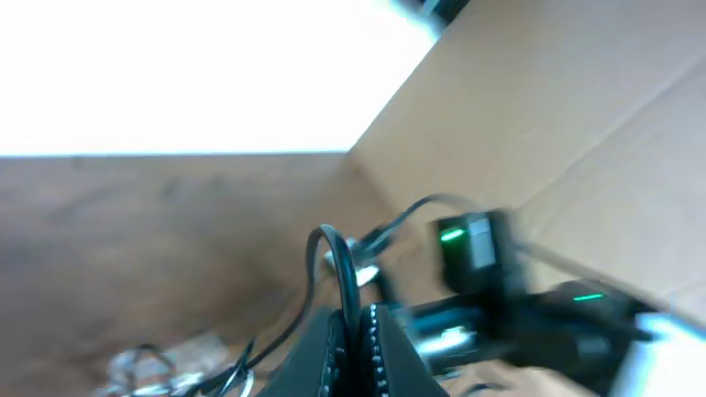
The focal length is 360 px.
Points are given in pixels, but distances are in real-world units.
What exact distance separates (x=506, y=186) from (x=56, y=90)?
2.582 ft

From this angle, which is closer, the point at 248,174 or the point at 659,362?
the point at 659,362

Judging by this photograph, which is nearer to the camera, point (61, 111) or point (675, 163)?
point (61, 111)

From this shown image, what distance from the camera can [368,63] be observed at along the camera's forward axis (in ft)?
2.46

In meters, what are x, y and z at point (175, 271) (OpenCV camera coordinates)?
(-0.229, 0.093, 0.455)

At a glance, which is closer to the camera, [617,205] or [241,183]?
[241,183]

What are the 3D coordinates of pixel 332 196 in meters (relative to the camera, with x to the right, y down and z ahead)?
(-0.051, -0.005, 0.786)

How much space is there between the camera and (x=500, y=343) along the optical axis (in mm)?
277

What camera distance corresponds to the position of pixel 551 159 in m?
0.74

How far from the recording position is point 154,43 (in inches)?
17.42

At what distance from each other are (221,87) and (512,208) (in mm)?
635

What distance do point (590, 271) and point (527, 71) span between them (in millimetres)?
430

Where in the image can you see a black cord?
(329, 229)

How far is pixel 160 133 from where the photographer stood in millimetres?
559

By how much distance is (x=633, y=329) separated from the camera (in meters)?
0.23

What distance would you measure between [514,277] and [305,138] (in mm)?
639

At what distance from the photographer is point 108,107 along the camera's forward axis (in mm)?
470

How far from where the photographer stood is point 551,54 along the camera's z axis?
2.345 feet
